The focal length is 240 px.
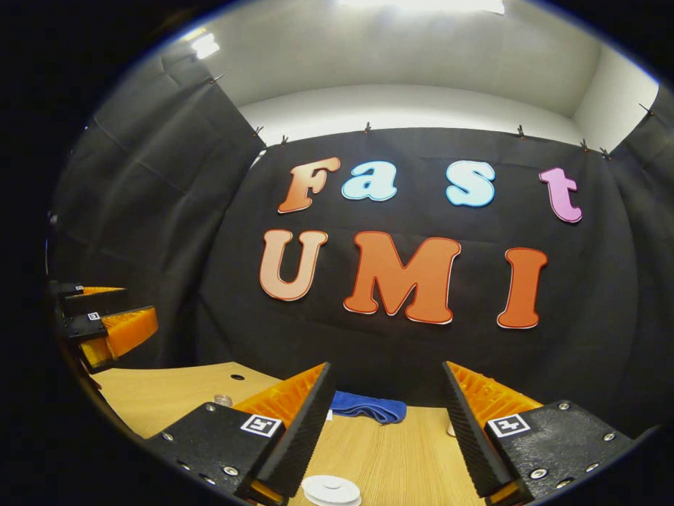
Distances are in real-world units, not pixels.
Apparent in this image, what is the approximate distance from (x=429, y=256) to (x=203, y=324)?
1026 mm

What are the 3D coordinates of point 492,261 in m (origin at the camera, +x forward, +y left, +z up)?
(0.580, -0.461, -0.024)

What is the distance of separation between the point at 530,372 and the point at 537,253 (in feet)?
1.442

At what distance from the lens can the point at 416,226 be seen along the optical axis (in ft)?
2.383

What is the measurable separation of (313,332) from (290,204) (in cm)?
58.9

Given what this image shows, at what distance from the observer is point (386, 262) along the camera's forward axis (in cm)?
72.0

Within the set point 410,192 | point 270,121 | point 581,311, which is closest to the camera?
point 581,311

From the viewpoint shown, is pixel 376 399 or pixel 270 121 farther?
pixel 270 121

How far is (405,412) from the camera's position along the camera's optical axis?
54.5 centimetres

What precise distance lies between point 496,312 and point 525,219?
372mm

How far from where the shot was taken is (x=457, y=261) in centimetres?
62.9

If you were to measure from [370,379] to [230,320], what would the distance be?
62.7cm

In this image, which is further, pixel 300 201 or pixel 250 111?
pixel 250 111

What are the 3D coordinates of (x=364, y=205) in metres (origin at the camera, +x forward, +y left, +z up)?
(0.839, -0.095, 0.200)

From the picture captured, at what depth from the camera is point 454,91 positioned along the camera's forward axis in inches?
39.64

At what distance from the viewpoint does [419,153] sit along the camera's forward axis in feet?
2.794

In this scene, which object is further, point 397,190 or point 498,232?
point 397,190

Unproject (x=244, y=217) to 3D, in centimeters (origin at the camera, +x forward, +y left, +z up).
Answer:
(103.0, 44.3, 19.0)

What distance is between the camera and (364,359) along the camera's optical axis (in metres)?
0.673

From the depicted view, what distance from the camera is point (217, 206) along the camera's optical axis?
41.13 inches

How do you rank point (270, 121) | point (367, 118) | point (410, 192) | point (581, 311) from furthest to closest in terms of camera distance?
point (270, 121) > point (367, 118) > point (410, 192) > point (581, 311)

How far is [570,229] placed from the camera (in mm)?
482

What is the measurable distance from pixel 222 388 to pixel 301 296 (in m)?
0.475
